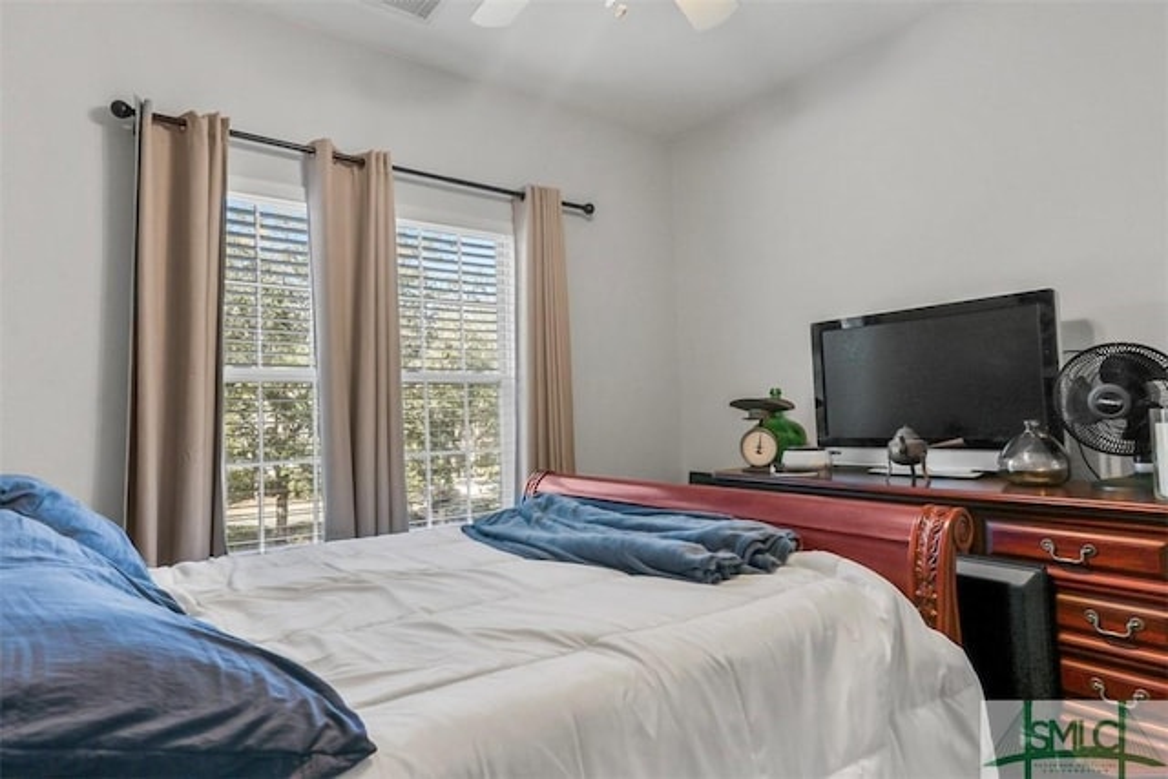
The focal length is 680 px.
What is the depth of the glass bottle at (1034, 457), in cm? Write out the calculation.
Opposite edges: (998, 460), (1070, 460)
True size ≈ 22.3 cm
Size in pixels = 1070 - 998 = 72 px
Distance from the camera = focal length · true size / size in pixels = 680 · 22.3 / 72 = 210.6 cm
